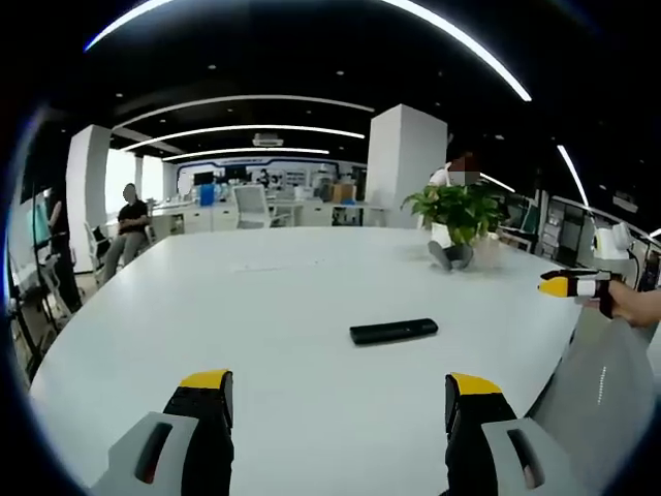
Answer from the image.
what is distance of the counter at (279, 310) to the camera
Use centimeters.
Around 38.7 centimeters.
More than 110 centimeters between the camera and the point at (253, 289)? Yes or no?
No.
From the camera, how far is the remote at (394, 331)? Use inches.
12.9 inches.
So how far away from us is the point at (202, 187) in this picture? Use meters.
That's 2.533 meters.
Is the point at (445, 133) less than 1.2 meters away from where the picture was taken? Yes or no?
No.
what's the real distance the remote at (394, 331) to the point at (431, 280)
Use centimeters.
approx 29.3 centimeters
